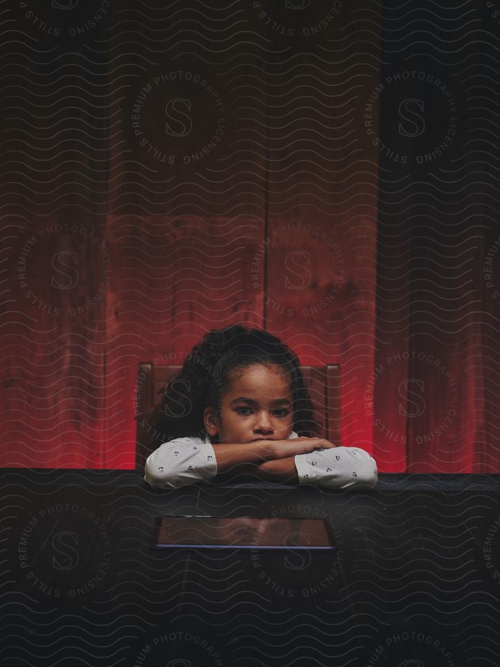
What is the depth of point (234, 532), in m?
1.406
